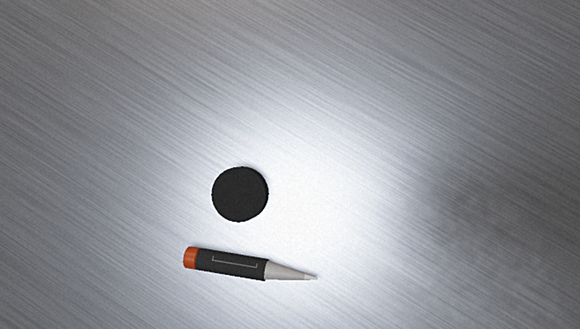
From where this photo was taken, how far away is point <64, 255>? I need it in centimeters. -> 41.4 cm.
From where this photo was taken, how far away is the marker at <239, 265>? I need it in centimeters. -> 37.7 cm.
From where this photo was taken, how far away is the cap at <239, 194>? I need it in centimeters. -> 37.8 cm.
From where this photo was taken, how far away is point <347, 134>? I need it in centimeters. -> 37.8 cm.
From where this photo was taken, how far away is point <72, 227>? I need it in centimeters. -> 41.2 cm.
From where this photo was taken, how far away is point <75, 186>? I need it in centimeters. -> 41.1 cm.
